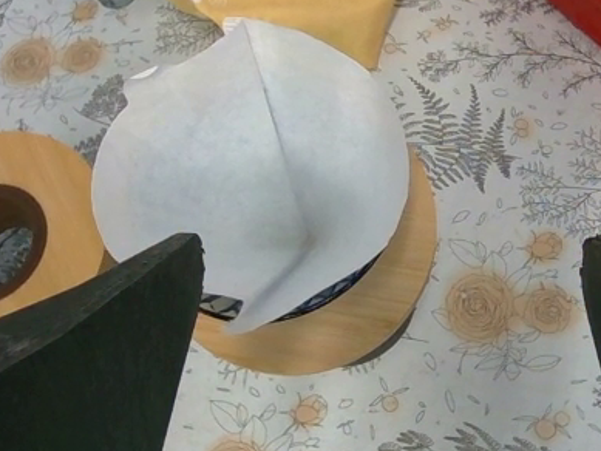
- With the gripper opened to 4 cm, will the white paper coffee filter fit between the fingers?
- no
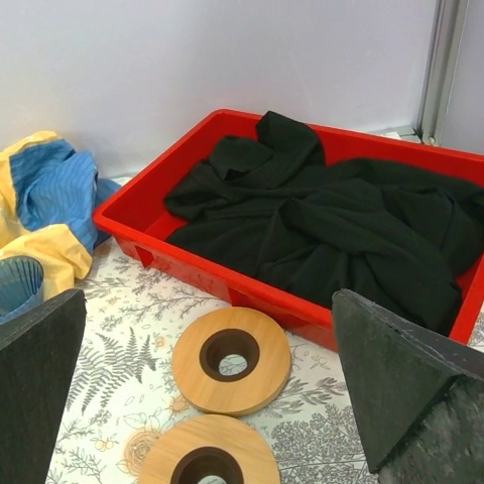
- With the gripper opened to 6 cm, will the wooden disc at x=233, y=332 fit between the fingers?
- no
